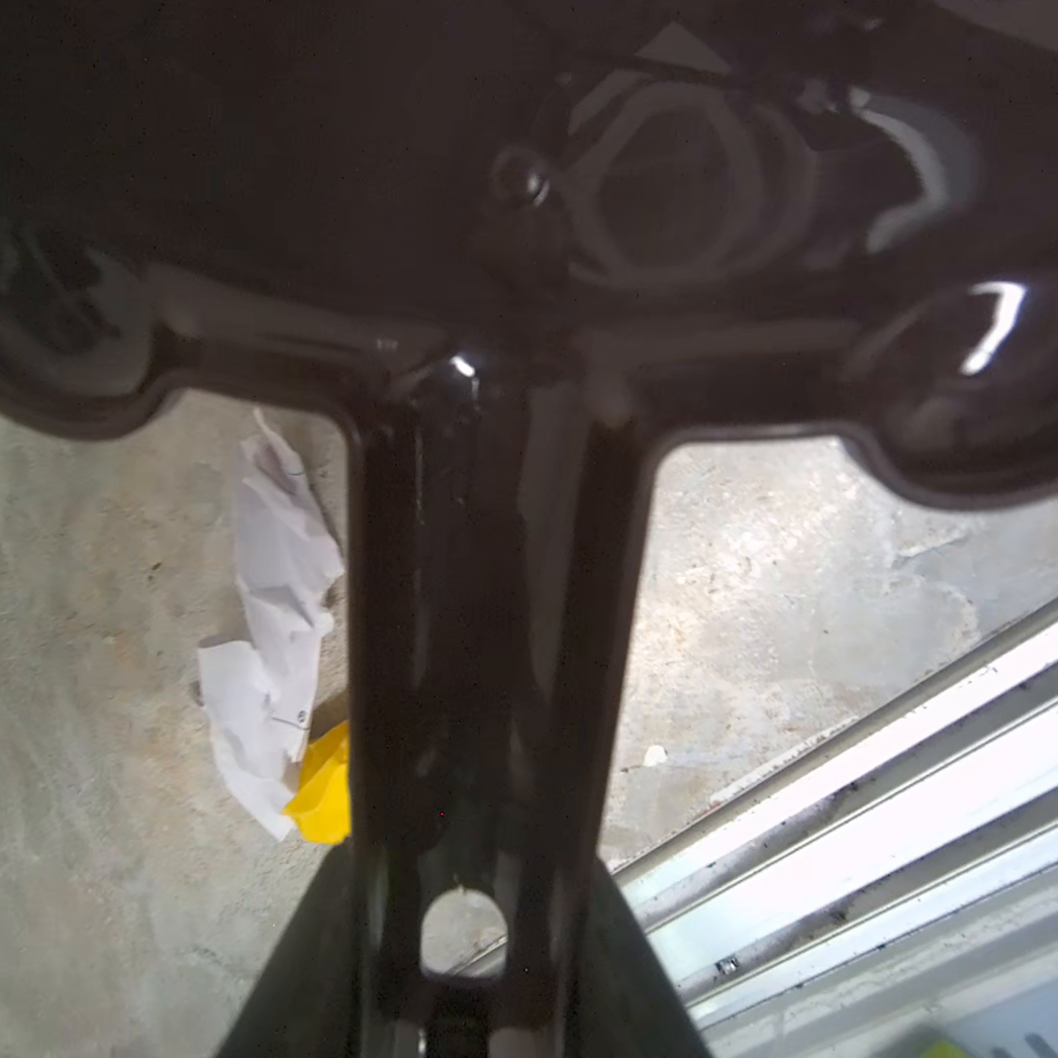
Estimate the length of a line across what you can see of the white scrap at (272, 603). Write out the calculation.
True span ≈ 11.8 cm
Edge pixels: (237, 799), (300, 457)
Span in pixels = sqrt((300 - 237)^2 + (799 - 457)^2) = 348 px
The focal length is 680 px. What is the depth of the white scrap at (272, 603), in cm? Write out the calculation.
Distance = focal length * true span / span in pixels = 680 * 11.8 / 348 = 23.1 cm
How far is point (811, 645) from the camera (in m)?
0.198
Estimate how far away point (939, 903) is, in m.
0.205
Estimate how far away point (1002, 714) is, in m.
0.188
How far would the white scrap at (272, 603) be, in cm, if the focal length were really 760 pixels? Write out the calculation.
Distance = focal length * true span / span in pixels = 760 * 11.8 / 348 = 25.8 cm
